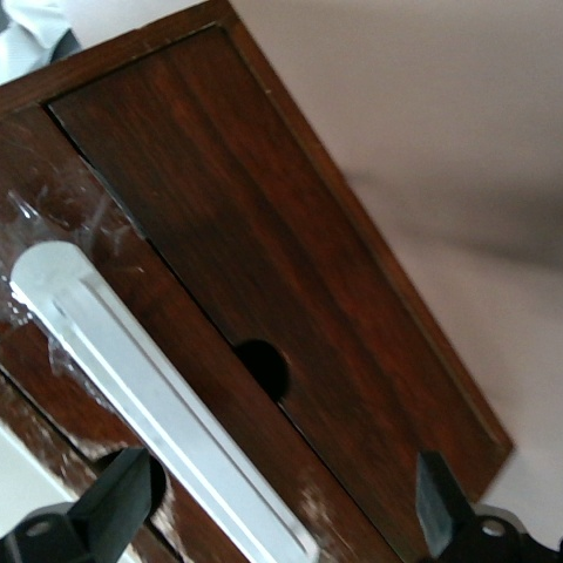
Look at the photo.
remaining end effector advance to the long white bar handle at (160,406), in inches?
1.5 inches.

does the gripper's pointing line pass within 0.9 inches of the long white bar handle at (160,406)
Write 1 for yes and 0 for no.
0

